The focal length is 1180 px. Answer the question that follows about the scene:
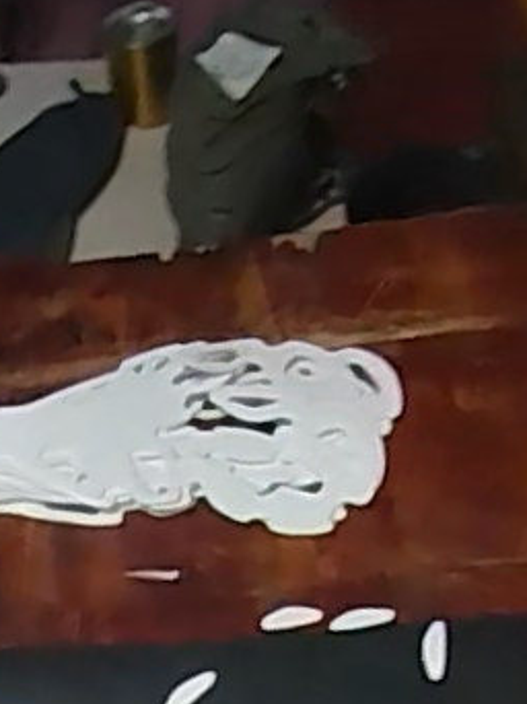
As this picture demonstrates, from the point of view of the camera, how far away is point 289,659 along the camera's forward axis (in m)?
0.58

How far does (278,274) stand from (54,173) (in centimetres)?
41.7

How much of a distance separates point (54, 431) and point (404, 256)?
10.14 inches

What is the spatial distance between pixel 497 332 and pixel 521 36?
13.95 inches

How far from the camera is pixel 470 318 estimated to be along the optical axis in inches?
28.83

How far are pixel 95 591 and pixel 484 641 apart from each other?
201 mm

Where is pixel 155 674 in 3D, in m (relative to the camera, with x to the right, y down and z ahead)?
(-0.053, 0.157, 0.563)

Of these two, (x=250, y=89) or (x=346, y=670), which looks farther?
(x=250, y=89)

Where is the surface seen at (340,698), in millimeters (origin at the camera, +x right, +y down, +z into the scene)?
(37, 167, 560)

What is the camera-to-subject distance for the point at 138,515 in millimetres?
642

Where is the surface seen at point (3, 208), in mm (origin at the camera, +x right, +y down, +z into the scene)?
(-239, -131, 1084)

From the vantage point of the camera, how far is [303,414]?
2.201 feet

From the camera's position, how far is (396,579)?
60.5 centimetres

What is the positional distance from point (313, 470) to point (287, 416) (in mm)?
38

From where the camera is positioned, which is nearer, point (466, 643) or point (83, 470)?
point (466, 643)

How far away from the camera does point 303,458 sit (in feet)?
2.15

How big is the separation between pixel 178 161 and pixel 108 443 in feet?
1.07

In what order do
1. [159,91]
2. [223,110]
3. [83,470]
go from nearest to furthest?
[83,470] < [223,110] < [159,91]

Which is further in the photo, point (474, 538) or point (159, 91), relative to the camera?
point (159, 91)

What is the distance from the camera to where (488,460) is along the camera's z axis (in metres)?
0.65

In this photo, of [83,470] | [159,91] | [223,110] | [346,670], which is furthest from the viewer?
[159,91]

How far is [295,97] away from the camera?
926 millimetres

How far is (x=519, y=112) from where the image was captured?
3.380ft
